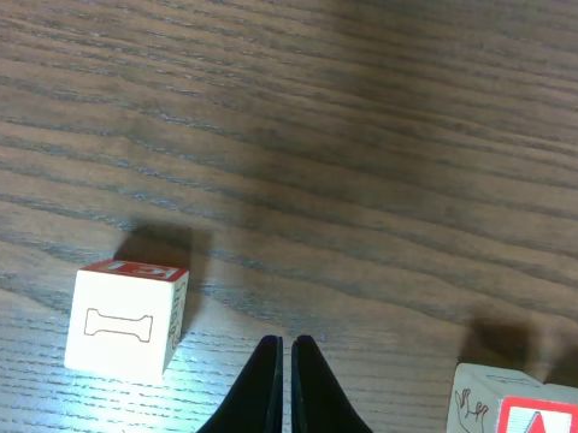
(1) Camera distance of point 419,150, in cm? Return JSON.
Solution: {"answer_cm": 15.9}
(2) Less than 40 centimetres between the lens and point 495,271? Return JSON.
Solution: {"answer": true}
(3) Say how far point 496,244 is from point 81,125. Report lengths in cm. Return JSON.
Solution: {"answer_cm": 17.1}
